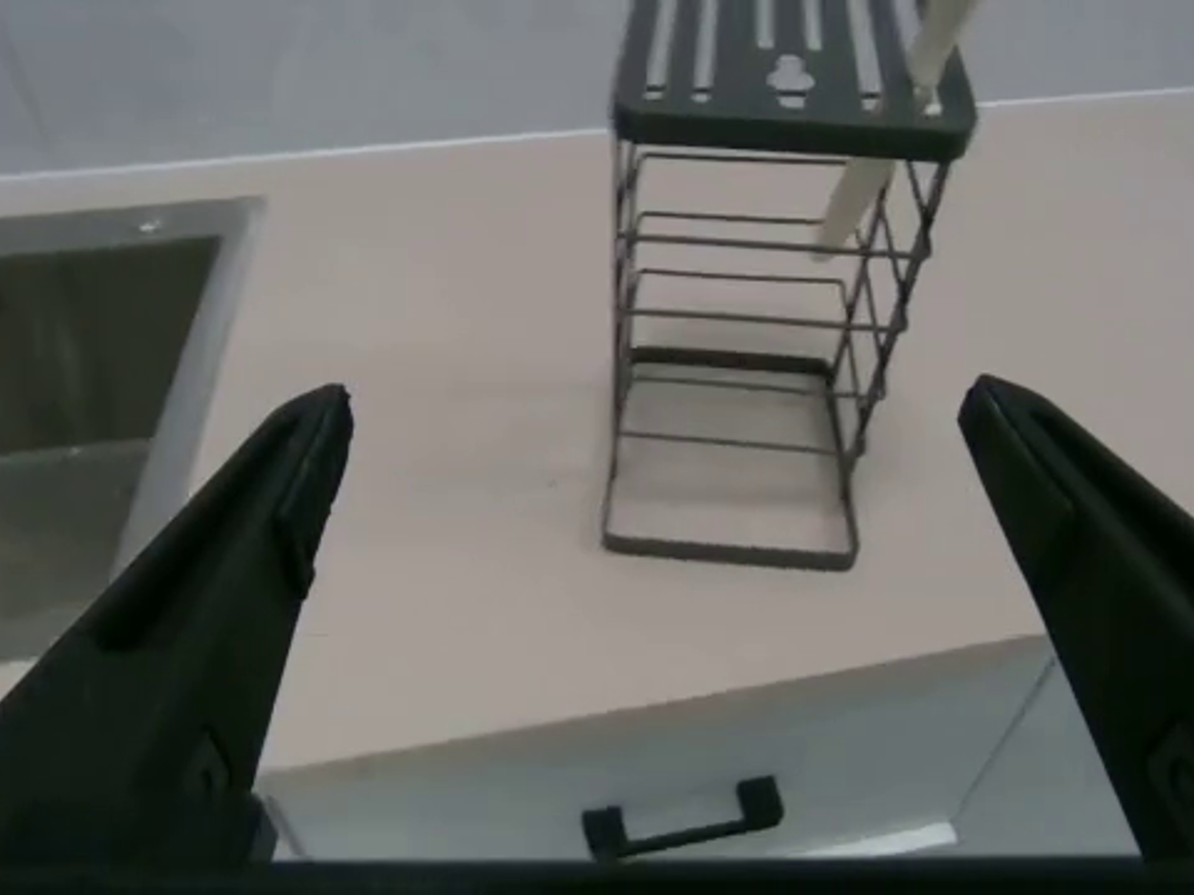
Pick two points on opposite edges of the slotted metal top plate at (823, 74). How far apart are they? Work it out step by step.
Real span ≈ 11.0 cm
Opposite edges: (621, 63), (969, 83)
Span in pixels = √((969 - 621)² + (83 - 63)²) = 349 px
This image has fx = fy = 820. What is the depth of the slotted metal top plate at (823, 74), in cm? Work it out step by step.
Depth = focal length × real span / span in pixels = 820 × 11.0 / 349 = 25.8 cm
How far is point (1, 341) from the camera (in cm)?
58.8
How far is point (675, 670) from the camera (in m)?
0.319
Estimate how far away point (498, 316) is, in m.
0.504
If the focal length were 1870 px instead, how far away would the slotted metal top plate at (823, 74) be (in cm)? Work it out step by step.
Depth = focal length × real span / span in pixels = 1870 × 11.0 / 349 = 58.9 cm
